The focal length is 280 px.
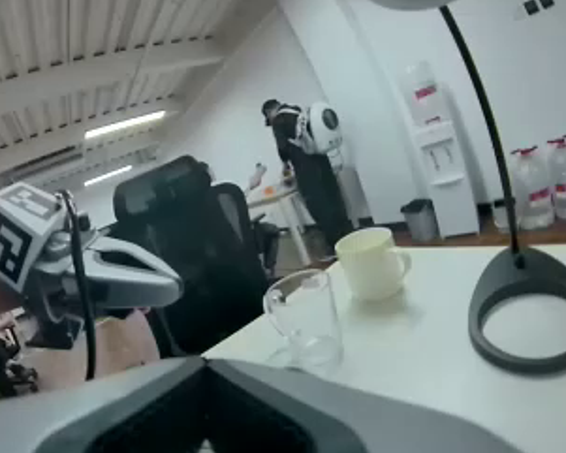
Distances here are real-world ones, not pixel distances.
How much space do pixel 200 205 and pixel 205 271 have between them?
215mm

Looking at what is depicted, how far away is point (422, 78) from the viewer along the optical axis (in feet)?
6.032

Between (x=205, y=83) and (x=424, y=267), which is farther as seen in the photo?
(x=205, y=83)

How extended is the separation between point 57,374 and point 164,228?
233.5cm

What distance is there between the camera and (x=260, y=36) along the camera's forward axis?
2846mm

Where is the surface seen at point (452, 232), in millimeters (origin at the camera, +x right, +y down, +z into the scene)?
(1295, 46, 2103)

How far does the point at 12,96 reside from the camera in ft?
6.067

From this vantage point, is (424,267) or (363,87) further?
(363,87)

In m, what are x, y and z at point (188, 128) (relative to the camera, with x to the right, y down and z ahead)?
(-1.515, -1.643, 4.362)

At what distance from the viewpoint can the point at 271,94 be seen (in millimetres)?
3130

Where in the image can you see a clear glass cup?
(303, 312)

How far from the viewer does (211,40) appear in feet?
10.388

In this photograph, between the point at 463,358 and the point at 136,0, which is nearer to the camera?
the point at 463,358

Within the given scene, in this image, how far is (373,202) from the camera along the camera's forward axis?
2.738m

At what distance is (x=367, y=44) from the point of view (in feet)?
7.187

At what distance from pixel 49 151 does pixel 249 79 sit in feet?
10.029

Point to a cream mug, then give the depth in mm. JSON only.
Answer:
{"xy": [371, 262], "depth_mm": 411}

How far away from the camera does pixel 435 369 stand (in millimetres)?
270

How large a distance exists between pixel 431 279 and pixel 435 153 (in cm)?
188.0
